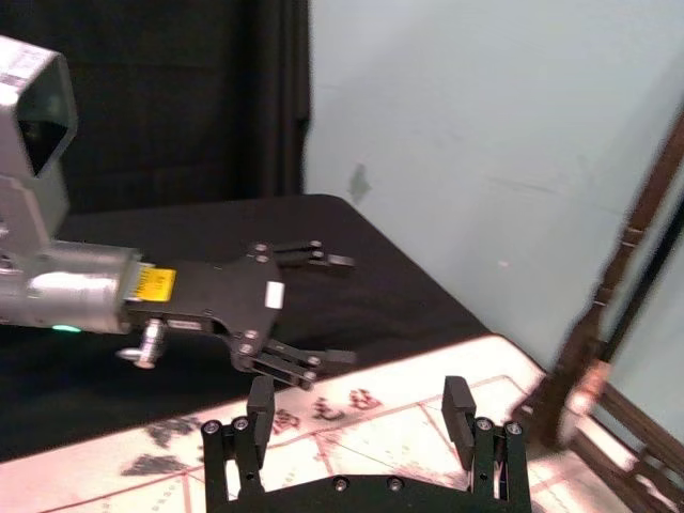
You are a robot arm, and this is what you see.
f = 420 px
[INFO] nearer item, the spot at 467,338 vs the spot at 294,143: The spot at 467,338.
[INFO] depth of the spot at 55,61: 0.171 m.
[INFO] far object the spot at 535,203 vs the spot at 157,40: The spot at 157,40.
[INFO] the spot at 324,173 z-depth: 0.854 m.
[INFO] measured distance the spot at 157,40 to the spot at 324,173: 0.415 m.
